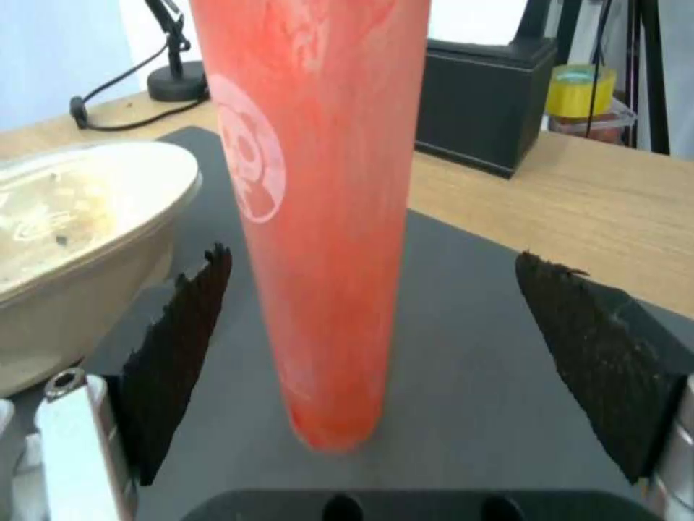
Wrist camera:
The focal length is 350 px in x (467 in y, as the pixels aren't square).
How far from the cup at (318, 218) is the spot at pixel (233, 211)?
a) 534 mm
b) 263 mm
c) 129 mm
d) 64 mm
b)
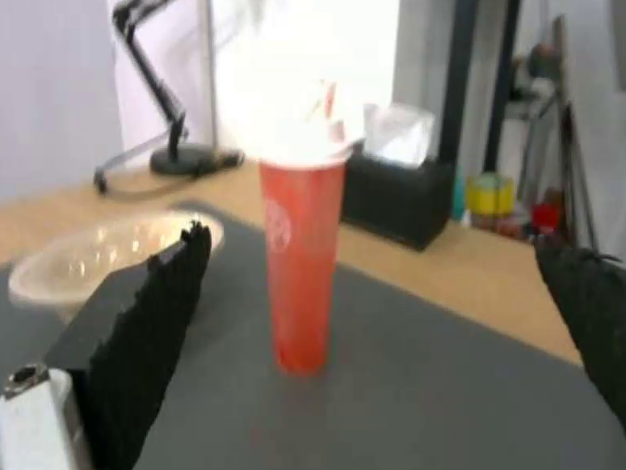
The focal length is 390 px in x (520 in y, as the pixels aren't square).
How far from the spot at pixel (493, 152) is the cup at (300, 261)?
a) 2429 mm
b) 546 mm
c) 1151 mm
c)
